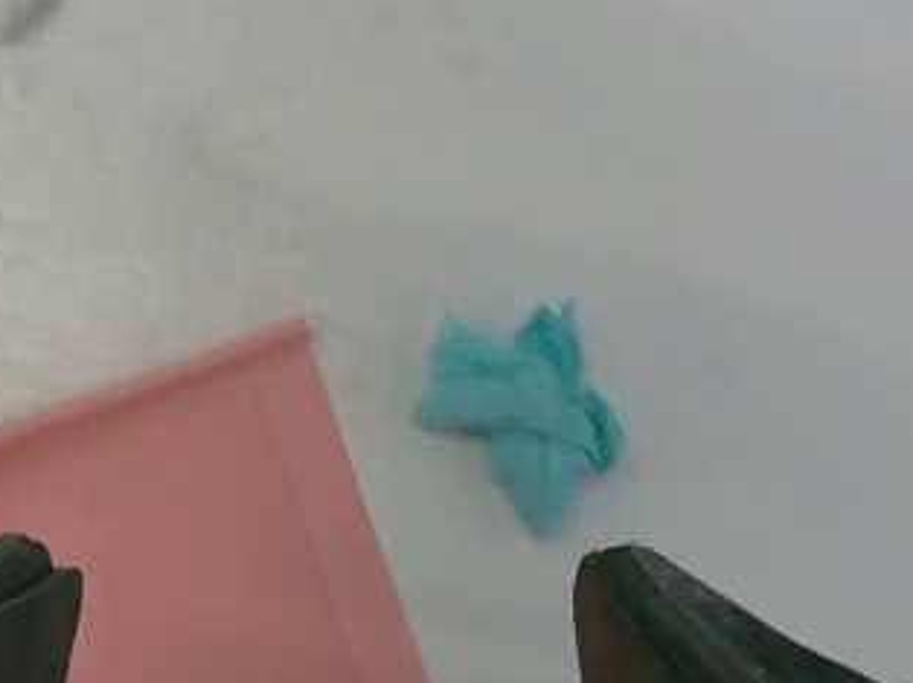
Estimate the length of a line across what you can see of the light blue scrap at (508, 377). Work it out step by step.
True size: about 5.2 cm
Edge pixels: (450, 320), (606, 472)
Apparent size = sqrt((606 - 450)^2 + (472 - 320)^2) = 218 px
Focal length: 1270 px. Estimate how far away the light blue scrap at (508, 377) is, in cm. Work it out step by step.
Depth = focal length * true size / apparent size = 1270 * 5.2 / 218 = 30.3 cm
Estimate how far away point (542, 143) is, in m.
0.320
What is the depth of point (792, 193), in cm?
33.1
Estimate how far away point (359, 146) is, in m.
0.312
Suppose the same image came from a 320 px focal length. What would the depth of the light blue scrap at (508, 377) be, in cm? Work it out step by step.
Depth = focal length * true size / apparent size = 320 * 5.2 / 218 = 7.6 cm
